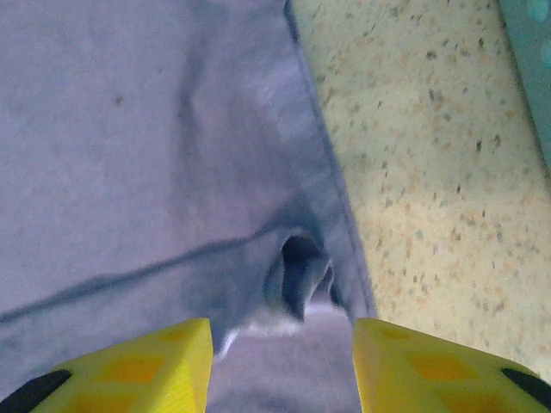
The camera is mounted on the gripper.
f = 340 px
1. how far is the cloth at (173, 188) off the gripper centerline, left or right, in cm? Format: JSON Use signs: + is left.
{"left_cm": 4.7}
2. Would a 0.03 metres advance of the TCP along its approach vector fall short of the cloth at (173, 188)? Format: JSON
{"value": true}
